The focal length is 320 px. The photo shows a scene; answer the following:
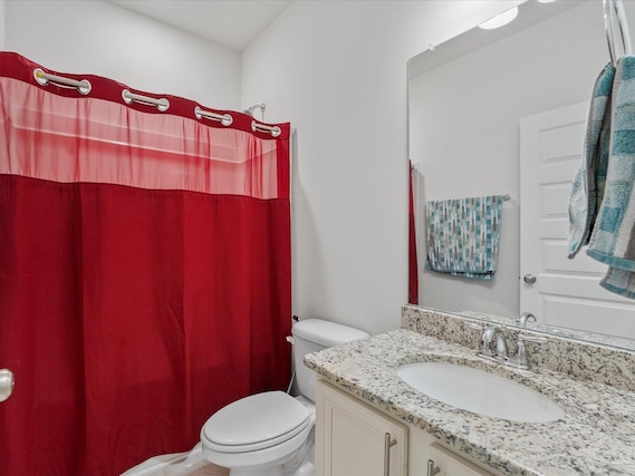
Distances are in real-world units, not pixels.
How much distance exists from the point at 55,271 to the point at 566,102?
1.98 m

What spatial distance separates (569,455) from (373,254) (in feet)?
3.24

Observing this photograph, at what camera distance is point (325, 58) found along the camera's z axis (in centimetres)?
175

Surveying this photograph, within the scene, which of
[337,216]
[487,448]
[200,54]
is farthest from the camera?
[200,54]

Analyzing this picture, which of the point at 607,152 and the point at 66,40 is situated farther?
the point at 66,40

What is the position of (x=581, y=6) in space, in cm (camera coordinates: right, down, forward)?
(78, -68, 96)

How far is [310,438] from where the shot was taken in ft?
5.13

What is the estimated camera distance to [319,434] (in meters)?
1.04

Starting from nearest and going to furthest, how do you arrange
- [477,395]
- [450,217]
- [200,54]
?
1. [477,395]
2. [450,217]
3. [200,54]

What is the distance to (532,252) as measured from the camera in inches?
41.8

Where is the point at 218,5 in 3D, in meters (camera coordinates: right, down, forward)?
(-0.61, -1.43, 1.93)

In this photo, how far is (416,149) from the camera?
4.41ft

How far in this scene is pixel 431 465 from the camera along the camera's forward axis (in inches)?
28.4

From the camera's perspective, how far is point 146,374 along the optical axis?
152 centimetres

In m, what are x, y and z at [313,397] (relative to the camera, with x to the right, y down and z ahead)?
(-0.03, 0.82, 1.63)

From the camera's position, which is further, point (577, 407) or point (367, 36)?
point (367, 36)

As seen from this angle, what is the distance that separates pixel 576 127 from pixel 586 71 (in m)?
0.16

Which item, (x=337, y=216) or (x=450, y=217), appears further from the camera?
(x=337, y=216)

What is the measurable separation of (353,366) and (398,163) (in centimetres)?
87

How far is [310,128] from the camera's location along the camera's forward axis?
6.13 feet

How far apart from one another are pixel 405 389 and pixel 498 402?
1.13 ft

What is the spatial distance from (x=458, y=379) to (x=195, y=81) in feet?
7.75

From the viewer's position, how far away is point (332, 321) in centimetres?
175
